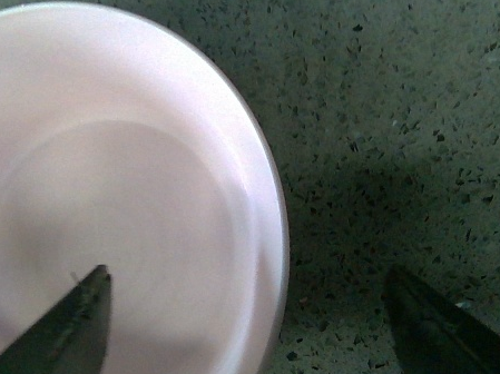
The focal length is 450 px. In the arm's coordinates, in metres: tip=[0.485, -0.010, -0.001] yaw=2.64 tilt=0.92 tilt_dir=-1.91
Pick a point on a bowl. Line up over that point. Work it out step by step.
Bowl: at (57, 139)
Spot straight below the gripper: (255, 291)
Error right in the image ≈ -0.064 m
Error up in the image ≈ 0.050 m
Image right, in the arm's axes = (cos(yaw), sin(yaw)) = (cos(2.64), sin(2.64)) = (-0.877, 0.481)
Image up, in the arm's axes = (-sin(yaw), cos(yaw)) = (-0.481, -0.877)
Move = error right × image right + error up × image up = -0.064 × (-0.877, 0.481) + 0.050 × (-0.481, -0.877) = (0.032, -0.075) m
New position = tip + move = (0.485, -0.010) + (0.032, -0.075) = (0.517, -0.085) m
Distance to move = √(0.032² + (-0.075)²) = 0.082 m
Already lined up (within 0.02 m)? 0.082 ≥ 0.02, so no
